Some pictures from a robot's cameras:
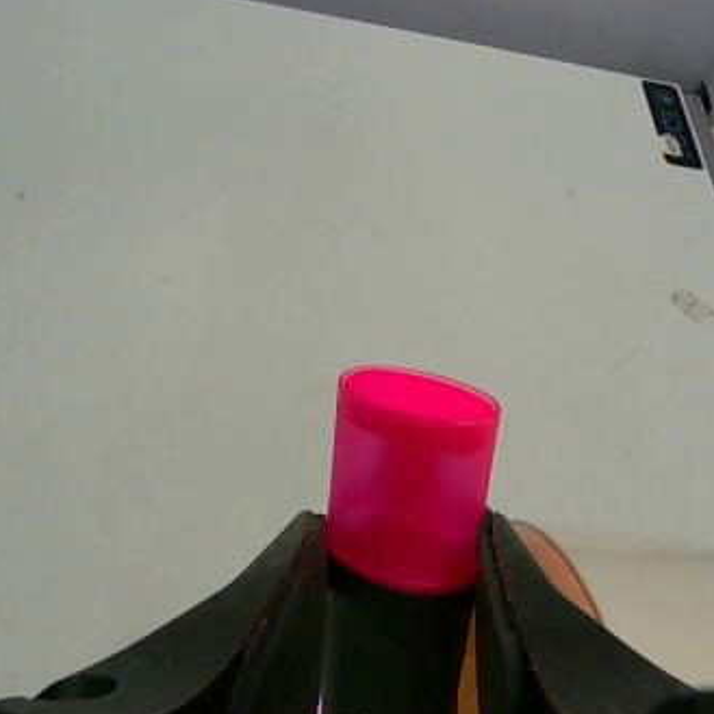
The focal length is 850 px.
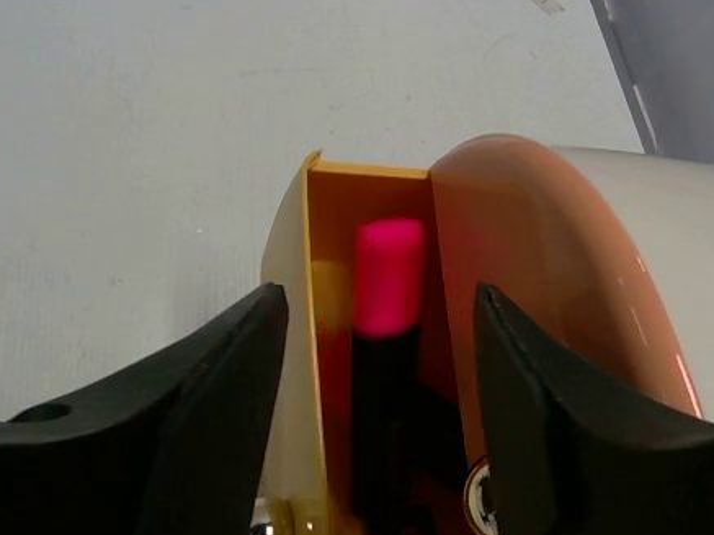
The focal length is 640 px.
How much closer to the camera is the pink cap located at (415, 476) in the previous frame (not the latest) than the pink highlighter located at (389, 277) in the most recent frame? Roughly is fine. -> 7cm
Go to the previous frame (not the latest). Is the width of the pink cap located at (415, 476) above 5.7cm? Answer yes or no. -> no
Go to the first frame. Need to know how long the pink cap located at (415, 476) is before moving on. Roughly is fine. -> 4cm
